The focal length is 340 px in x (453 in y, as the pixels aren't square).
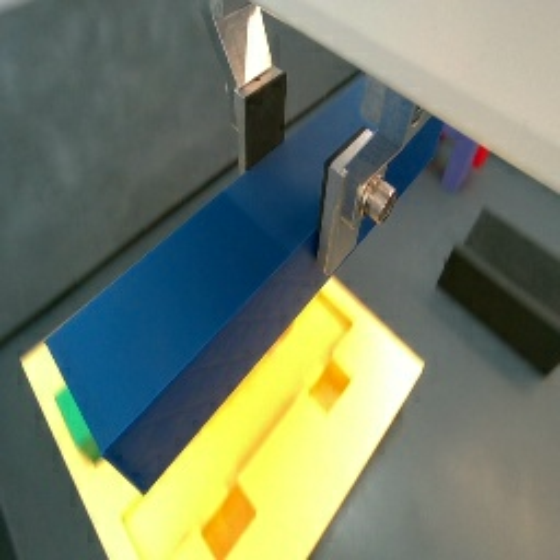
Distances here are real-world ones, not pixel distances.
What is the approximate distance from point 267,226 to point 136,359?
6.3cm

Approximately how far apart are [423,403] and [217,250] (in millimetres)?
260

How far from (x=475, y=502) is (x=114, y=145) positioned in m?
0.440

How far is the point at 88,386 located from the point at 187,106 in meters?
0.377

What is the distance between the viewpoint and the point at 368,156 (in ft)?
0.396

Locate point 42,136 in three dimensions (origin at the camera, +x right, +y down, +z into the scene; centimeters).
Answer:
(-23.8, -11.3, 34.9)

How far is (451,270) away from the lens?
355 mm

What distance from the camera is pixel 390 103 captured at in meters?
0.114

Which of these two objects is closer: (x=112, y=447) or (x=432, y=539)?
(x=112, y=447)

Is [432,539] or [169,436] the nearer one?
[169,436]

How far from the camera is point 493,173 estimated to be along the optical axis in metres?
0.472

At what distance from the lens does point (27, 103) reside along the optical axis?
0.342 m

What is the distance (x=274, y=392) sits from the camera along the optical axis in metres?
0.272

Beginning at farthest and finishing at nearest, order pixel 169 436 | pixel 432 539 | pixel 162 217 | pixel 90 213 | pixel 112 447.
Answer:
pixel 162 217
pixel 90 213
pixel 432 539
pixel 169 436
pixel 112 447

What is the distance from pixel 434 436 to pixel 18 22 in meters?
0.495

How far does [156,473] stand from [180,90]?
0.384 meters

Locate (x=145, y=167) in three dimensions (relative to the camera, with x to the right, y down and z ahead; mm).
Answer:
(-151, -102, 403)

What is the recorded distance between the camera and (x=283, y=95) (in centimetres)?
15.2

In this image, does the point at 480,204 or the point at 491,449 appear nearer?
the point at 491,449

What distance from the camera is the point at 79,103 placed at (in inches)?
14.40

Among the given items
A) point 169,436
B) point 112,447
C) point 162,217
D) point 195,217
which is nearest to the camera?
point 112,447

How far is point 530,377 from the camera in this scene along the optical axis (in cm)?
32.9

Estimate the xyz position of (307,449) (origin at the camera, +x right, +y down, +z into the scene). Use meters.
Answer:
(0.024, 0.089, 0.242)
